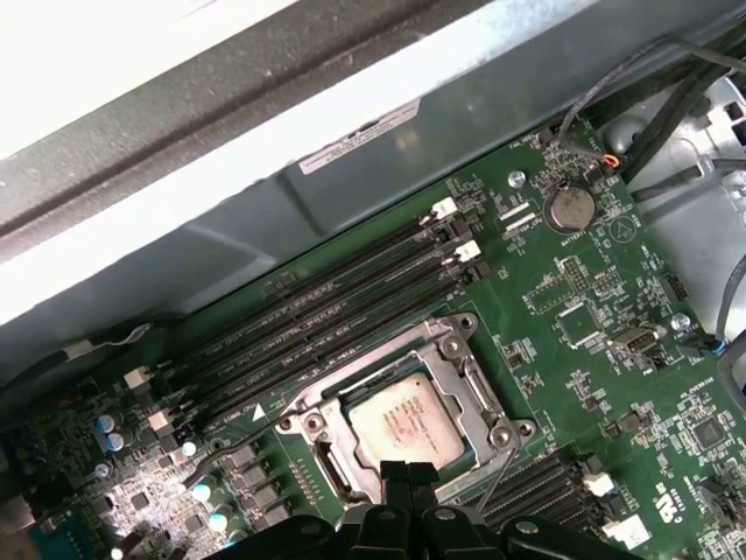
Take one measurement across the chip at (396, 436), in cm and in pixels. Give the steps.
True size ≈ 4.0 cm
Opposite edges: (366, 454), (445, 409)
Size in the image = sqrt((445 - 366)^2 + (454 - 409)^2) = 91 px
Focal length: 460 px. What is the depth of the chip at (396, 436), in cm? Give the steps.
Depth = focal length * true size / size in the image = 460 * 4.0 / 91 = 20.2 cm
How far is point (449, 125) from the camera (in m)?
0.135
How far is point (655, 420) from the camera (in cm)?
21.2
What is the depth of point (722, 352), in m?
0.211
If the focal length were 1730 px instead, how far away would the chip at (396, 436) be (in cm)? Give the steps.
Depth = focal length * true size / size in the image = 1730 * 4.0 / 91 = 76.0 cm
